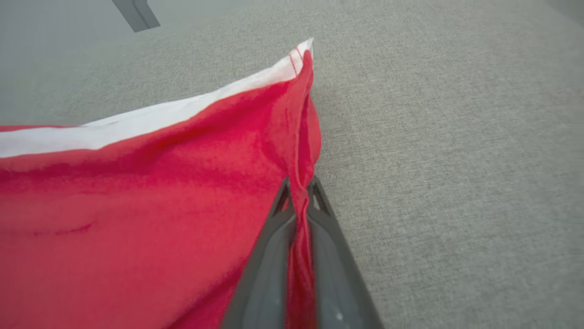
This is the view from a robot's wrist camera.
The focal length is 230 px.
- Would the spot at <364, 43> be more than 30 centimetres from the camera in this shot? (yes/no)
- No.
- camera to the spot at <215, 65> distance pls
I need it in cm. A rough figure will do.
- About 20 centimetres.
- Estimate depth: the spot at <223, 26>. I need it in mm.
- About 238 millimetres.
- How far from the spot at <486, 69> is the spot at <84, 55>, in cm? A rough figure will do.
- About 40 centimetres.
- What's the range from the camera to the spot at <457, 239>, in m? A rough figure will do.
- About 0.11 metres.
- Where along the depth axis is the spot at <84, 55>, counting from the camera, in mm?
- About 253 millimetres.
